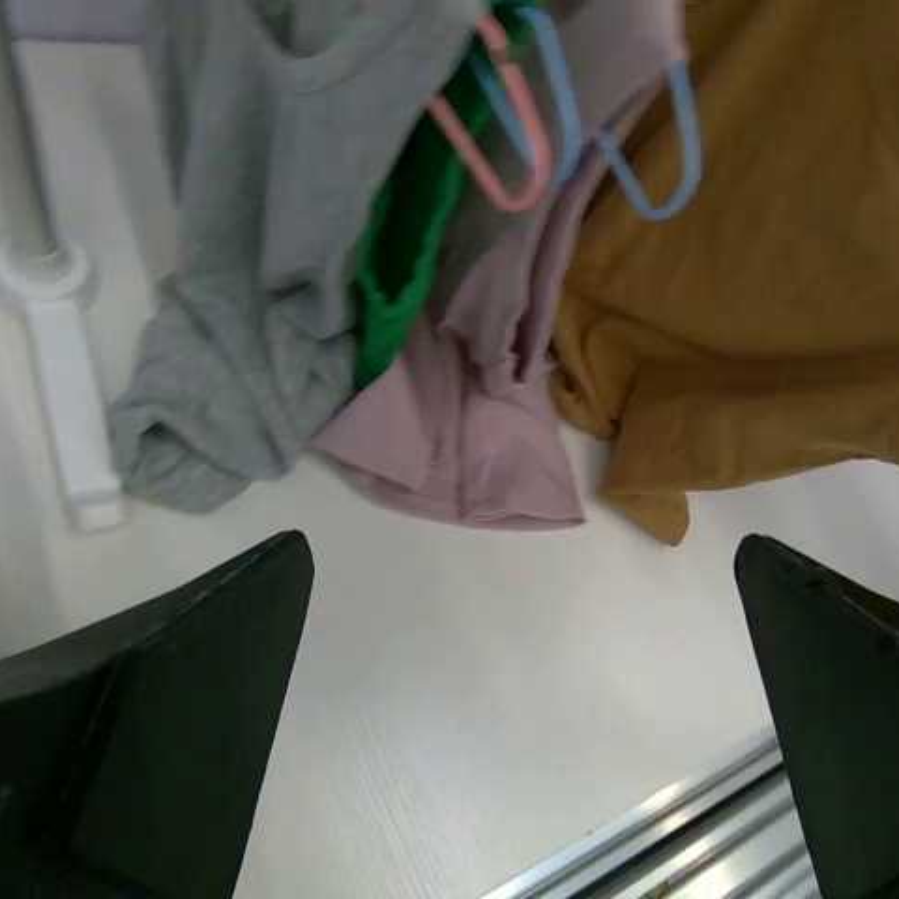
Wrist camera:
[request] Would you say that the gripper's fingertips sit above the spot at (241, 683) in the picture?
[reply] yes
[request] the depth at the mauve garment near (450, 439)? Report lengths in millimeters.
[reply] 541
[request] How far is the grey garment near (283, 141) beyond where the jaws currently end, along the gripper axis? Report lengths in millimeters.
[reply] 284
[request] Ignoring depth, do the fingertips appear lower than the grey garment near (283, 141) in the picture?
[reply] yes
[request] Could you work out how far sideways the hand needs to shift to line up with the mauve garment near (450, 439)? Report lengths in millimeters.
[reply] left 65
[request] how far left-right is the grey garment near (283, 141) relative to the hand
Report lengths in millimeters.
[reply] left 131
